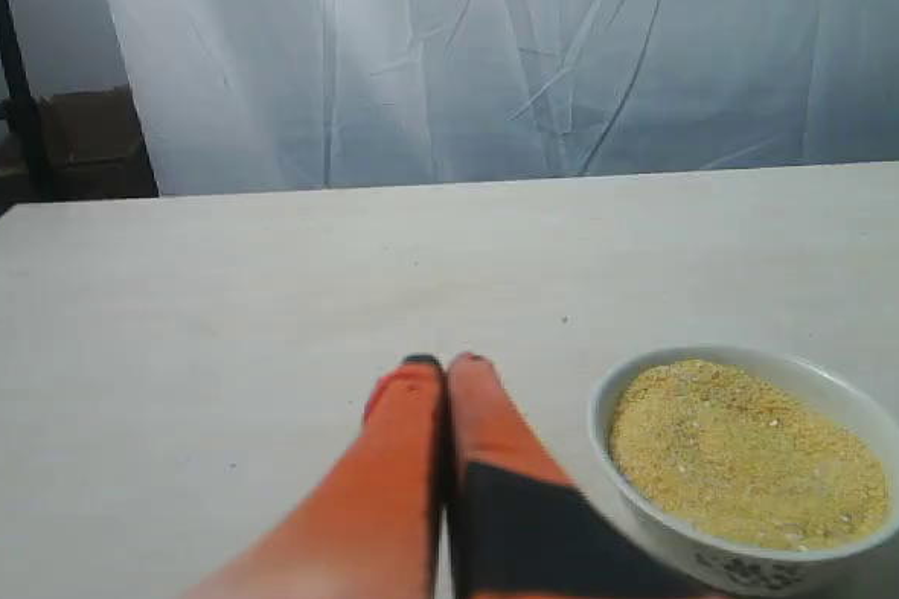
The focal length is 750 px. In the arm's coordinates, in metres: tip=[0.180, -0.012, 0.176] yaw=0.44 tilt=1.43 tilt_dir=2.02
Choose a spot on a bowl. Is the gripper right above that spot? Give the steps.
Bowl: pixel (756, 468)
Going straight down, the gripper lands: below the picture
Gap right in the picture ~ 0.119 m
Gap up in the picture ~ 0.131 m
Picture right, in the arm's axes = (cos(yaw), sin(yaw)) = (cos(0.44), sin(0.44)) = (0.905, 0.426)
Picture up, in the arm's axes = (-sin(yaw), cos(yaw)) = (-0.426, 0.905)
Move = gap right * picture right + gap up * picture up = 0.119 * (0.905, 0.426) + 0.131 * (-0.426, 0.905) = (0.052, 0.169) m
New position = tip + move = (0.180, -0.012) + (0.052, 0.169) = (0.232, 0.157) m
Distance to move = sqrt(0.052**2 + 0.169**2) = 0.177 m
Lined up (within 0.02 m)? 0.177 >= 0.02, so no
